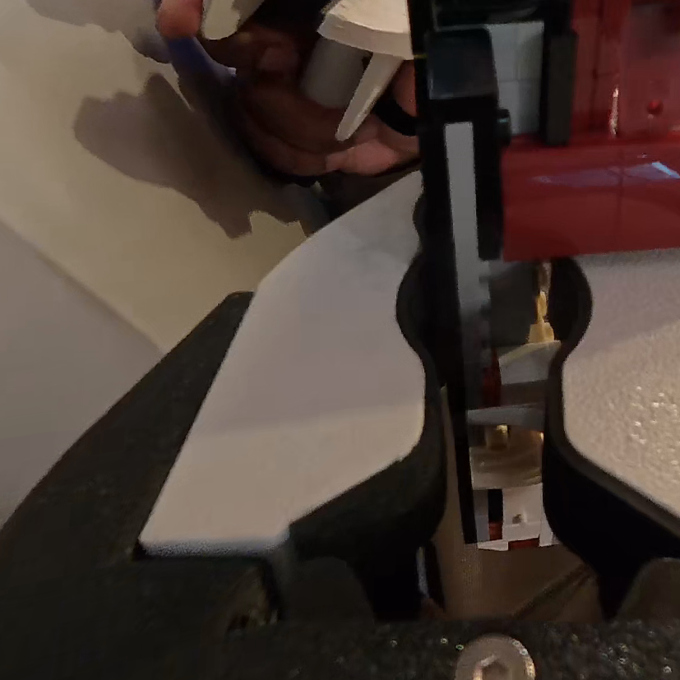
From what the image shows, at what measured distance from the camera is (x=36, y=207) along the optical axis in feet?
0.48

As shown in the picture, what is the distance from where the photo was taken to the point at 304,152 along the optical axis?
0.27 m

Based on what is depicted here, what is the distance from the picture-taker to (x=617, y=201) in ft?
0.27

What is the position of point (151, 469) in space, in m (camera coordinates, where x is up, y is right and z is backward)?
(-0.012, -0.018, -0.080)

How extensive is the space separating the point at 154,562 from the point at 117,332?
0.09 metres

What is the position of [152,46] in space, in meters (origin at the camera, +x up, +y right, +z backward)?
(0.100, -0.060, -0.228)

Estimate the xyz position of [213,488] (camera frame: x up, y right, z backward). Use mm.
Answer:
(-14, -11, -76)

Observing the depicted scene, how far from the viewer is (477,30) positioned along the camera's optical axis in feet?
0.25

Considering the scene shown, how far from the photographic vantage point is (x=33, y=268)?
13.9cm

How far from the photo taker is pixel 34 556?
0.244ft

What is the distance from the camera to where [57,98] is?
0.16 metres

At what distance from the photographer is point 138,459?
0.08 meters

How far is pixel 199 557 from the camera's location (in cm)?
7.1
